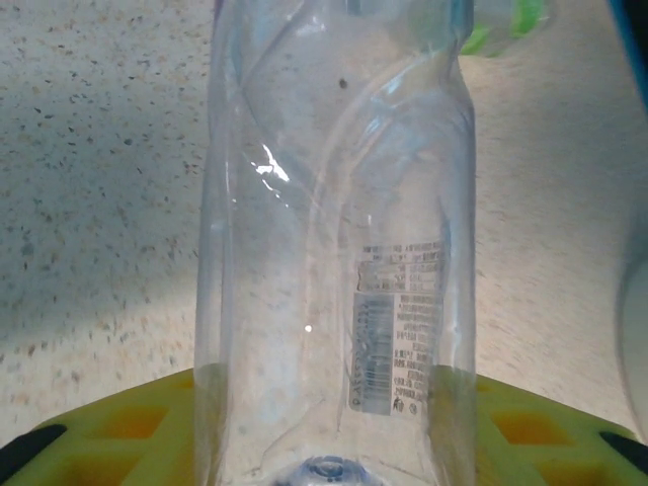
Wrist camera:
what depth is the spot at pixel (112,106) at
approx. 18.3 cm
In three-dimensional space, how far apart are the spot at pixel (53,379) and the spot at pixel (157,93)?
approx. 13.6 cm
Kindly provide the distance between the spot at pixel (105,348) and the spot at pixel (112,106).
approx. 11.0 cm
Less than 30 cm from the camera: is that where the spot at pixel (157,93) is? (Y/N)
Y
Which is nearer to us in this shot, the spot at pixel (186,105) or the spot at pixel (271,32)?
the spot at pixel (186,105)
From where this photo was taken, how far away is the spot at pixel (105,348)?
approx. 16.1 cm
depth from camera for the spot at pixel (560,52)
approx. 41.1 cm
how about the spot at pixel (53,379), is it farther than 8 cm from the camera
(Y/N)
Y
